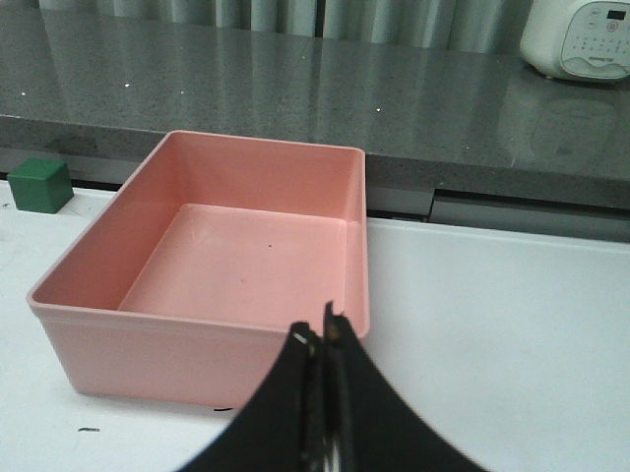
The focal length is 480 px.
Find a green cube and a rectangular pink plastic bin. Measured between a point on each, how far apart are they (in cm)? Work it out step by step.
Green cube: pixel (40, 184), depth ≈ 58.1 cm
Rectangular pink plastic bin: pixel (226, 243), depth ≈ 57.1 cm
Gap in the image plane ≈ 23.2 cm
Depth gap = 58.1 − 57.1 = 1.0 cm
Distance = √(gap in the image plane² + depth gap²) = √(23.2² + 1.0²) = 23.2 cm
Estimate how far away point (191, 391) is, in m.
0.38
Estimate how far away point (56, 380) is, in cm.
40.2
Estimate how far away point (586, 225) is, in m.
0.64
